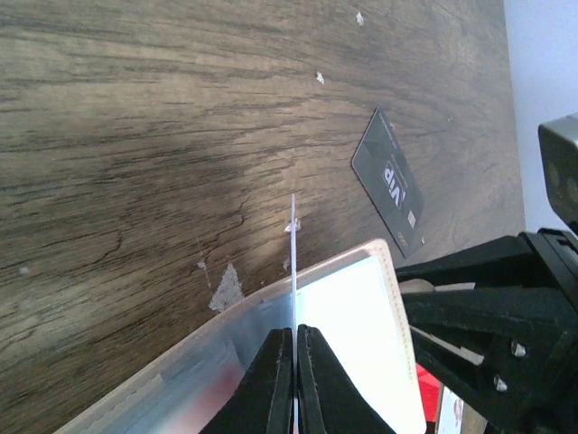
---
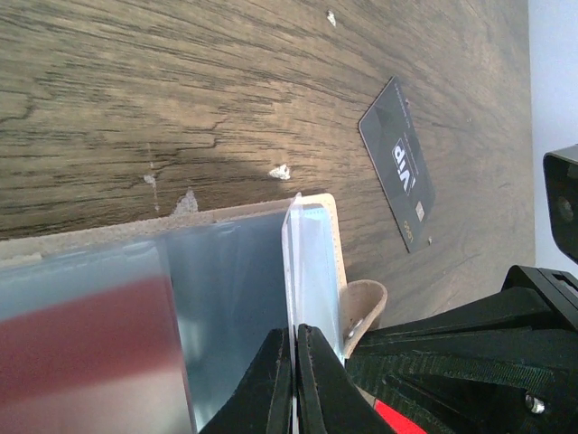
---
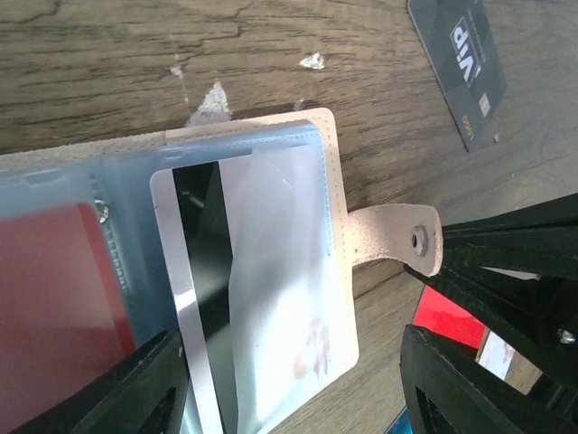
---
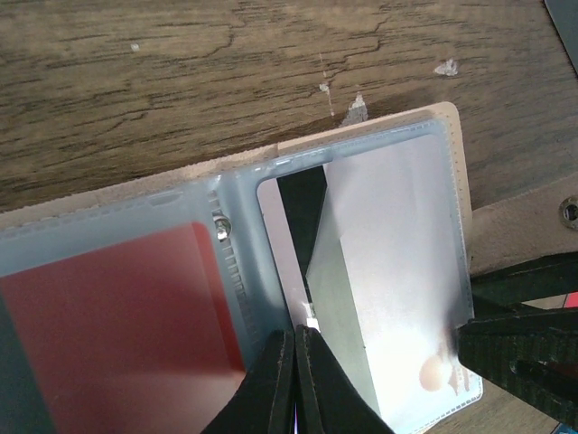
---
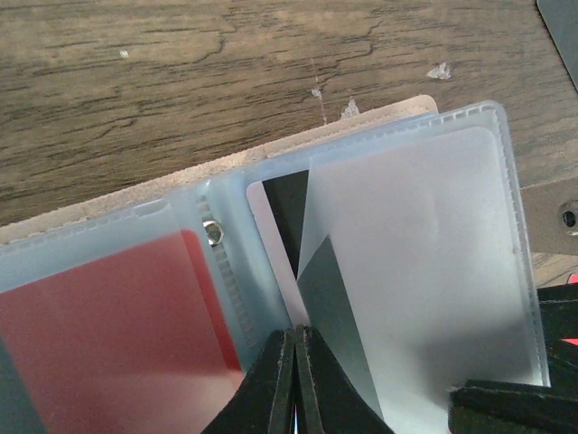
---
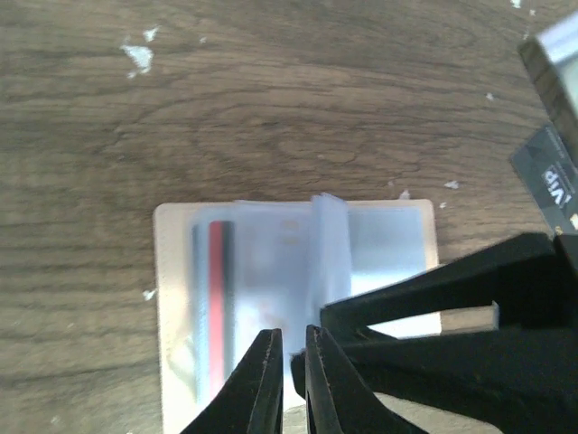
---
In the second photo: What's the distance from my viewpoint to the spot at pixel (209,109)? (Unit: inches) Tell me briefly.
Estimated at 4.0 inches.
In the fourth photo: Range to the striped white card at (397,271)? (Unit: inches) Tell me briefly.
Around 4.1 inches.
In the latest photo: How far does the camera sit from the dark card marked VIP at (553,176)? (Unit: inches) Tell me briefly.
Depth: 10.4 inches.
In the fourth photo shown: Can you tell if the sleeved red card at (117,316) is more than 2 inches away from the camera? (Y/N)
Y
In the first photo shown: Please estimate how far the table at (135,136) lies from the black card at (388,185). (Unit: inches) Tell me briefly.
Close to 6.2 inches.
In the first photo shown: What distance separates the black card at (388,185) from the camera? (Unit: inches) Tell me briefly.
It's about 8.6 inches away.
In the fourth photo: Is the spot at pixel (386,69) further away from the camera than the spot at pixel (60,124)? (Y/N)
Y
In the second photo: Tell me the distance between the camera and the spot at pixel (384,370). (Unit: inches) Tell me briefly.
Around 5.3 inches.
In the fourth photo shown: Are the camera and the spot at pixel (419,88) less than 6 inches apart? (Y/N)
Y
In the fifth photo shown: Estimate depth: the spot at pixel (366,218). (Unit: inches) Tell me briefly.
Looks like 3.7 inches.
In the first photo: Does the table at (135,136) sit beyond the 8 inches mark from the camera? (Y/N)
N
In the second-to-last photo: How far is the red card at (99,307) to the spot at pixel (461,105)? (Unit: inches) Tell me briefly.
They're about 4.9 inches apart.
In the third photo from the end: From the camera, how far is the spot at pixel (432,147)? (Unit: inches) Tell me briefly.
Depth: 4.0 inches.
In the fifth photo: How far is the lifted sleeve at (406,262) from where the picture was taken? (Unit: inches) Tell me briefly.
Approximately 3.7 inches.
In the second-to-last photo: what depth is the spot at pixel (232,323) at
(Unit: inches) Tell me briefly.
The spot at pixel (232,323) sits about 3.3 inches away.
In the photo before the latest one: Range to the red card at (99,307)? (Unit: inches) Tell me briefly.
2.6 inches from the camera.
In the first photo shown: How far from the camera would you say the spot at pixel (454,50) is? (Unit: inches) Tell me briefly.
Estimated at 13.4 inches.
